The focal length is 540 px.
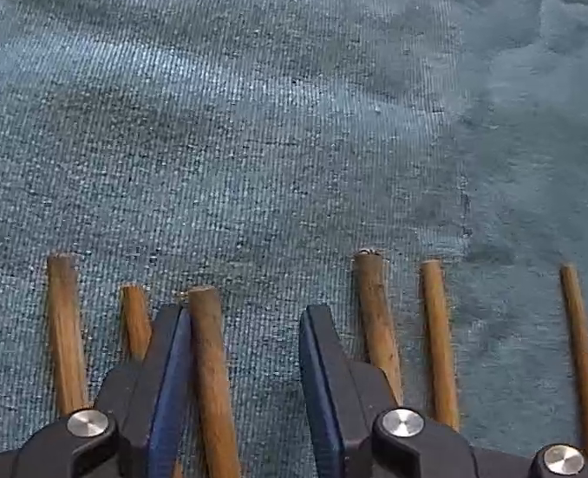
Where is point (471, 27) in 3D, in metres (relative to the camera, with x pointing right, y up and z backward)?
(0.070, 0.079, -0.185)

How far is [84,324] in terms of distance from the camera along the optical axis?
12.2 cm

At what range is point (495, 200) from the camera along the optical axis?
169 millimetres

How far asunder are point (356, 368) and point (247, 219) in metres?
0.054

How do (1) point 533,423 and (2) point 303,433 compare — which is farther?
(1) point 533,423

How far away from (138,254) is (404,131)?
3.52 inches

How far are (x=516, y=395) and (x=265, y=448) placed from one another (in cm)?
8.3

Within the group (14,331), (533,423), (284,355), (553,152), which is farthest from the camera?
(553,152)

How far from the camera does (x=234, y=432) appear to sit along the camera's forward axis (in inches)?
5.05

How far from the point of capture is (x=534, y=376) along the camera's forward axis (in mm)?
161

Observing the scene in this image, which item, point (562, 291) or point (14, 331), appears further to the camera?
point (562, 291)

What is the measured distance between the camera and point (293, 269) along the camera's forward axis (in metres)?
0.143

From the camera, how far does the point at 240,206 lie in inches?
5.56

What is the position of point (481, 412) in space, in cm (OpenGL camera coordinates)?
(5.8, -5.4, -15.2)

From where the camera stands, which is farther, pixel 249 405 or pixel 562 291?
pixel 562 291

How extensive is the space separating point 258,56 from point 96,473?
124 mm

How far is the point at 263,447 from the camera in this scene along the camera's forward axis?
0.130 m

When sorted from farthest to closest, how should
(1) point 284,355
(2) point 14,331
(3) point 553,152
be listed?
(3) point 553,152, (1) point 284,355, (2) point 14,331

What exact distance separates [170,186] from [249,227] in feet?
0.077

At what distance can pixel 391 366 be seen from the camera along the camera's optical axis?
0.466 feet

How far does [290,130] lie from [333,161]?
1.5 centimetres

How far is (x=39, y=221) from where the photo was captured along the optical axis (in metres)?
0.123

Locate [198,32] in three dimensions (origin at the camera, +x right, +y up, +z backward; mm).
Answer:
(-28, 61, -148)
